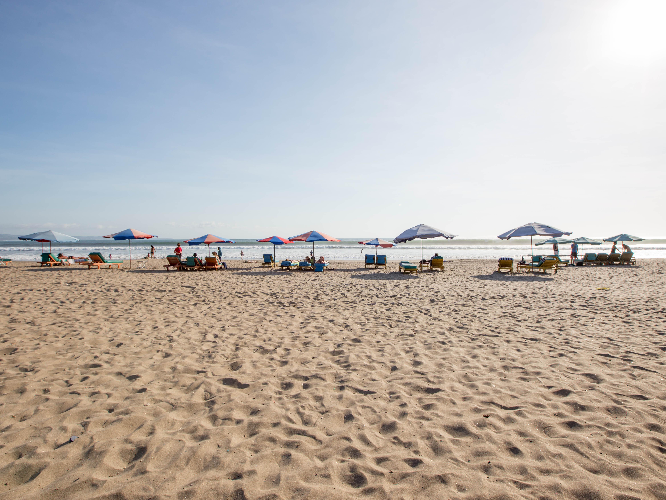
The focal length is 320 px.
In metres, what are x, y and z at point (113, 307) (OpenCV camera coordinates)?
(-5.02, 1.32, 7.31)

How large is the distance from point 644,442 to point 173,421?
3903mm

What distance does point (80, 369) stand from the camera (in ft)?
12.8

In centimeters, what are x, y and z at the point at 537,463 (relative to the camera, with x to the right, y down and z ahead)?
(149, 155, 228)

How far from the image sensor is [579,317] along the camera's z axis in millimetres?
6244

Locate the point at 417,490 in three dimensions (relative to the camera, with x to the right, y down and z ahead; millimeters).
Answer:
(553, 1576, 2064)

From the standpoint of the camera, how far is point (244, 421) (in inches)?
112

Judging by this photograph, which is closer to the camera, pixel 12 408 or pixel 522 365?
pixel 12 408

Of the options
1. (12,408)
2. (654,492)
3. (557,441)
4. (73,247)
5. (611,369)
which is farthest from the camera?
(73,247)

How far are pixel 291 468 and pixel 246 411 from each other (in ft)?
2.98

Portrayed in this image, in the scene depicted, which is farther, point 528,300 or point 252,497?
point 528,300

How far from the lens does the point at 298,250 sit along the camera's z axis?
4408 centimetres

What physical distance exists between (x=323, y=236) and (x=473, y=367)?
13446 millimetres

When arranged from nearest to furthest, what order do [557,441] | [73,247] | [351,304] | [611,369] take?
[557,441]
[611,369]
[351,304]
[73,247]

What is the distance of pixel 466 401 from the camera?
314cm

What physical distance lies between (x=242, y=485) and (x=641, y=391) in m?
3.97

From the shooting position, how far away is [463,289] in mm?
10026

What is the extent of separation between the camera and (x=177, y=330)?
5565mm

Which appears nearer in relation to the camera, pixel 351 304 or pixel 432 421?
pixel 432 421

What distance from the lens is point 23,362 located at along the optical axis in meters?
4.11

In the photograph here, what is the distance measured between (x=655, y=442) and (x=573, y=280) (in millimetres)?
11185

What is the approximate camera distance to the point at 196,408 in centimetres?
307

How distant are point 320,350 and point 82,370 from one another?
2.96m
